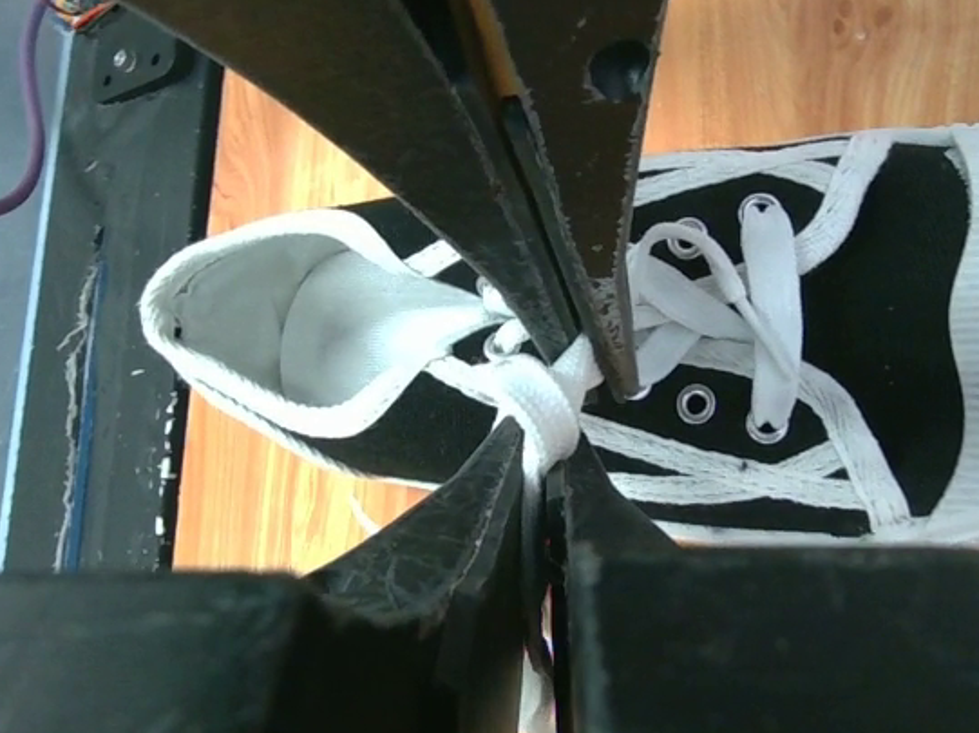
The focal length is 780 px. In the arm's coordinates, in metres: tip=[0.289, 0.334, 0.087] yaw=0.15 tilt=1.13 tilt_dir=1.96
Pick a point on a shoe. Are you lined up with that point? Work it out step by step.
Shoe: at (972, 375)
Going straight down, the gripper lands at: (677, 455)
Error right in the picture ≈ 0.074 m
Error up in the picture ≈ 0.010 m
Picture right, in the arm's axes = (cos(yaw), sin(yaw)) = (cos(0.15), sin(0.15)) = (0.989, 0.149)
Picture up, in the arm's axes = (-sin(yaw), cos(yaw)) = (-0.149, 0.989)
Move = error right · picture right + error up · picture up = 0.074 · (0.989, 0.149) + 0.010 · (-0.149, 0.989) = (0.072, 0.021) m
Target = tip + move = (0.289, 0.334) + (0.072, 0.021) = (0.361, 0.355) m
Length of the move = √(0.072² + 0.021²) = 0.075 m
Lined up (within 0.02 m)? 0.075 ≥ 0.02, so no
